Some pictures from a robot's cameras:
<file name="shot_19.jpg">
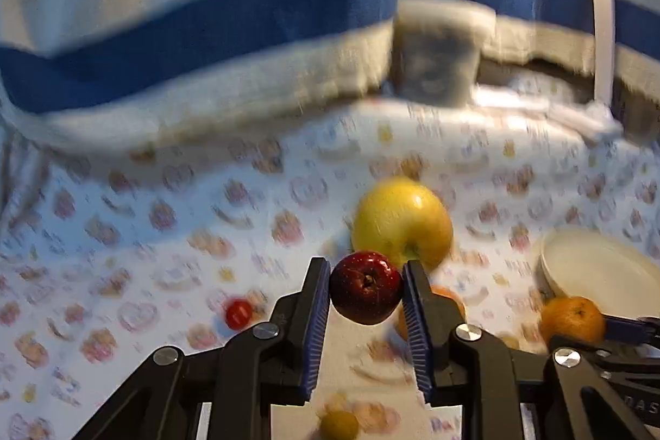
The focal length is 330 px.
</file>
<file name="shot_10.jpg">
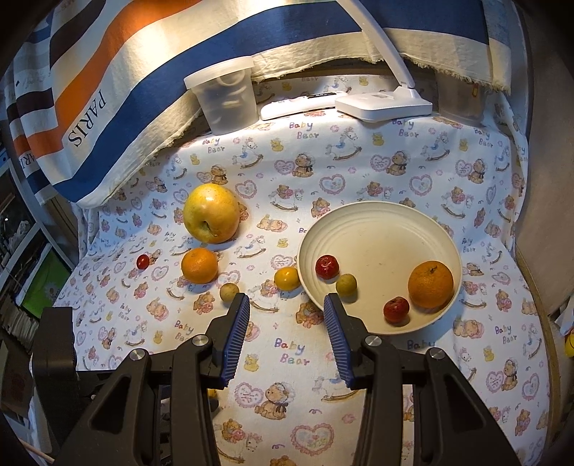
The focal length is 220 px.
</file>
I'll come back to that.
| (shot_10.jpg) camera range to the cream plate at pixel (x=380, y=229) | 28.0cm |
